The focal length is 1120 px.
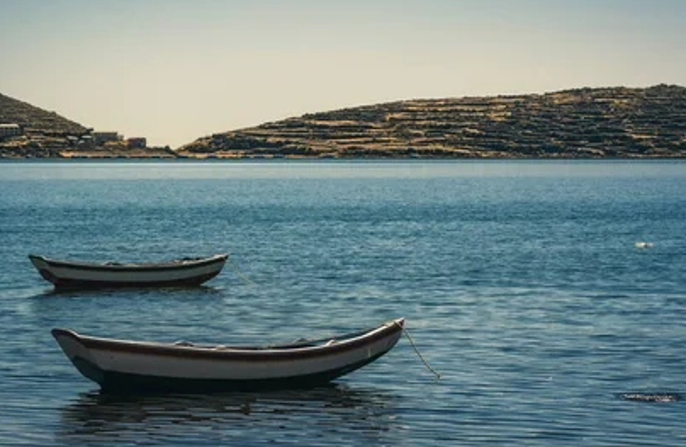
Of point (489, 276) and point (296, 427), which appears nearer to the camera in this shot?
point (296, 427)

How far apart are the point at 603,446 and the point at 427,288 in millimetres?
29158

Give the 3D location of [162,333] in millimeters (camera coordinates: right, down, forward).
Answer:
(-6264, 3823, 38576)

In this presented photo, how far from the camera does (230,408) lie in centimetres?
2507

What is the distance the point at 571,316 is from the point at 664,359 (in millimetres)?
9320

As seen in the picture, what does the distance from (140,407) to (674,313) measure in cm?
2388

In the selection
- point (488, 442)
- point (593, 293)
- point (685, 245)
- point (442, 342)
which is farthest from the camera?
point (685, 245)

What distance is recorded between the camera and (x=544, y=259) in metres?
65.6

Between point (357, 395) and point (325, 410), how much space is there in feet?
6.20

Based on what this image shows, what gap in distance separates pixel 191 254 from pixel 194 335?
38.6 m

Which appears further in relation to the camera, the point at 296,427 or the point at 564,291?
the point at 564,291

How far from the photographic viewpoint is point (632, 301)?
1807 inches

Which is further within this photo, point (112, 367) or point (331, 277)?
point (331, 277)

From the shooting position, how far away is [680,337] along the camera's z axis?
36055 millimetres

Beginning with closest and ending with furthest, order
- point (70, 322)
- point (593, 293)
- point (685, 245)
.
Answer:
1. point (70, 322)
2. point (593, 293)
3. point (685, 245)

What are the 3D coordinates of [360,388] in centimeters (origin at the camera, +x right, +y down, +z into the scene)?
(44, 409, 2794)

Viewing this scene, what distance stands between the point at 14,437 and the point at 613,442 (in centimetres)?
1180

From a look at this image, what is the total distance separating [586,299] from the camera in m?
46.5

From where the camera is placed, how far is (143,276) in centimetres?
5199

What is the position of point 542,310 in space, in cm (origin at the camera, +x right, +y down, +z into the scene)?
(759, 329, 4297)

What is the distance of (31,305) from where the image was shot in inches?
1821

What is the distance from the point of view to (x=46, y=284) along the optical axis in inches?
2156

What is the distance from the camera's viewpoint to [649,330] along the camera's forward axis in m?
37.7
